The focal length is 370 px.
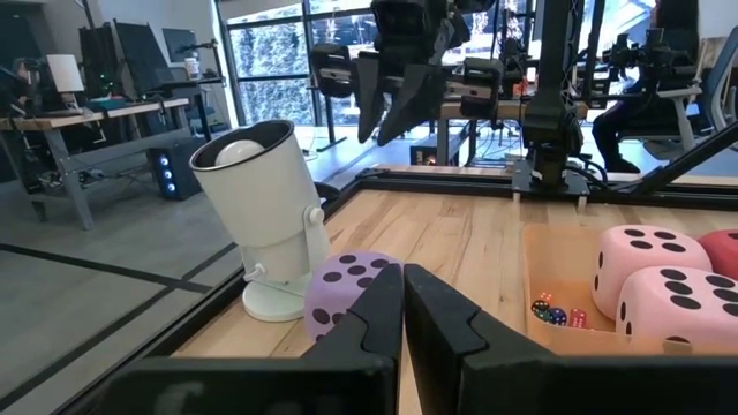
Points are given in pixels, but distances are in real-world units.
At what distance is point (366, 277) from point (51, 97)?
366.4cm

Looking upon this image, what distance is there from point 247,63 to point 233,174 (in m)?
5.423

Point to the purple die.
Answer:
(352, 289)

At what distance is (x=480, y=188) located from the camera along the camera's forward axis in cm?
71.4

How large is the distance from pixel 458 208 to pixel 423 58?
0.368 metres

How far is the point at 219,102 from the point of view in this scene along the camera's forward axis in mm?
4997

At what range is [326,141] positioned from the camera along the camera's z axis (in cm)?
494.0

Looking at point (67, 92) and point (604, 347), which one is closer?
point (604, 347)

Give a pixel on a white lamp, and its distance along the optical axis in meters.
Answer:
(266, 208), 0.346 meters

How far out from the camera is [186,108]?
3661 millimetres

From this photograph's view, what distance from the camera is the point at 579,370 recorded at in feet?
0.116

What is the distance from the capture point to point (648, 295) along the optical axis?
281 millimetres

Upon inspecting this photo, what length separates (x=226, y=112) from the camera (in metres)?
5.110

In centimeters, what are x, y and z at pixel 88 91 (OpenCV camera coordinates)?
(-254.8, -107.8, 332.5)

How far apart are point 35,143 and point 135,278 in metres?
1.852

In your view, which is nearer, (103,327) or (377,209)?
(377,209)

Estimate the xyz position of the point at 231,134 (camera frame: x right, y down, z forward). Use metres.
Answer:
(-0.149, -0.082, 0.397)

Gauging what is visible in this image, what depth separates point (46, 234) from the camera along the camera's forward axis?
2.859 meters

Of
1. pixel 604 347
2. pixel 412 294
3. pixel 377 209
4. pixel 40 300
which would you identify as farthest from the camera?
pixel 40 300
